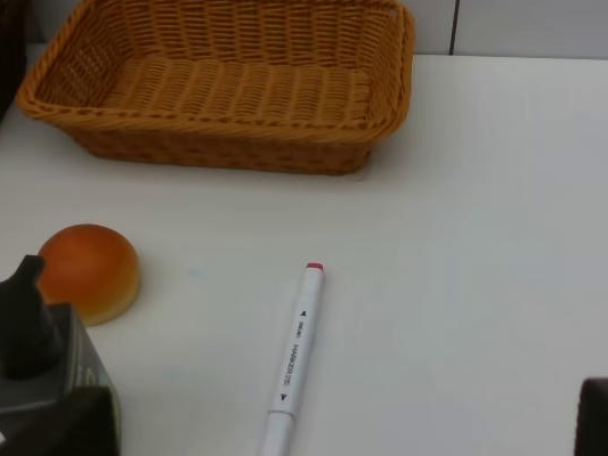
> how far is it the marker near x=290, y=369 to the point at x=391, y=438
Round it. Use a full sentence.
The distance from the marker near x=290, y=369 to the point at x=391, y=438 is 7 cm.
> how far is it the point at x=372, y=112 to the point at x=589, y=448
Round it. Use a full sentence.
From the point at x=372, y=112 to the point at x=589, y=448 it is 51 cm.
> Which has the lower depth value, the point at x=534, y=241 or the marker near x=290, y=369? Use a full sentence.
Of the point at x=534, y=241 and the marker near x=290, y=369, the camera is closer to the marker near x=290, y=369.
